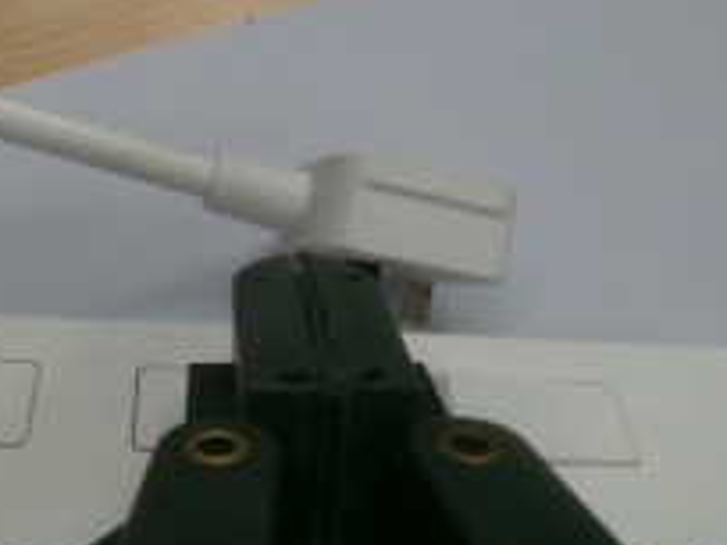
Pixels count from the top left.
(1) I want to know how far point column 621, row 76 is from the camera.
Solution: Roughly 23.3 cm from the viewpoint.
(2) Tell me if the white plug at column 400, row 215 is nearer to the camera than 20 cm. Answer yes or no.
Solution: Yes
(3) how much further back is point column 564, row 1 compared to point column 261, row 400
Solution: I'd say 18.0 cm.
